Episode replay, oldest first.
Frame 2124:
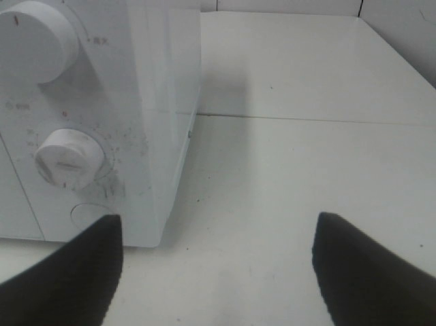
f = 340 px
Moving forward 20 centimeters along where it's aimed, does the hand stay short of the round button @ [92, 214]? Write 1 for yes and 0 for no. 0
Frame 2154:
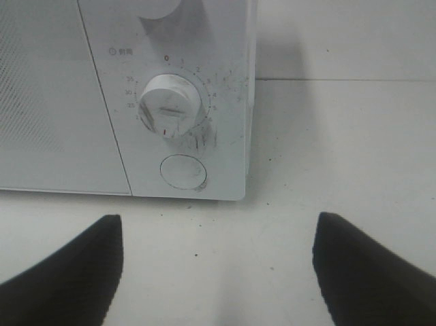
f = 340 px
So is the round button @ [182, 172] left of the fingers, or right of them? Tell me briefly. For the round button @ [182, 172], it's left.
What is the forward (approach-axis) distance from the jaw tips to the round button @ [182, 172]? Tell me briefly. Something like 13.4 centimeters.
